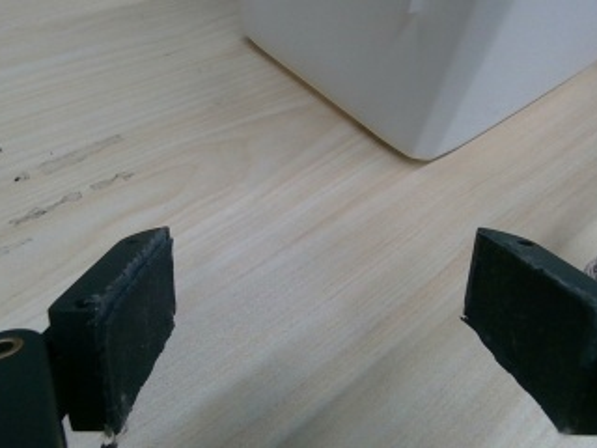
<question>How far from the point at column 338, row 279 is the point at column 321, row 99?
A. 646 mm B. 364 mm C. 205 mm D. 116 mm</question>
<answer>D.</answer>
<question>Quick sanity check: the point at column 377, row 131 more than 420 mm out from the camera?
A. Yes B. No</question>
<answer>B.</answer>
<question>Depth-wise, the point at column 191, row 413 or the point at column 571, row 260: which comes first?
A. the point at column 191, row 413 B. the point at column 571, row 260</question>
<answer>A.</answer>
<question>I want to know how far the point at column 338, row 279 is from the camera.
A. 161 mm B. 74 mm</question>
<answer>A.</answer>
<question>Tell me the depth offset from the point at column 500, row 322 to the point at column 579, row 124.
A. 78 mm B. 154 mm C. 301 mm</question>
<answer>B.</answer>
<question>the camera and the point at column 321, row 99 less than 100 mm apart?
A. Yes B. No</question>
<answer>B.</answer>
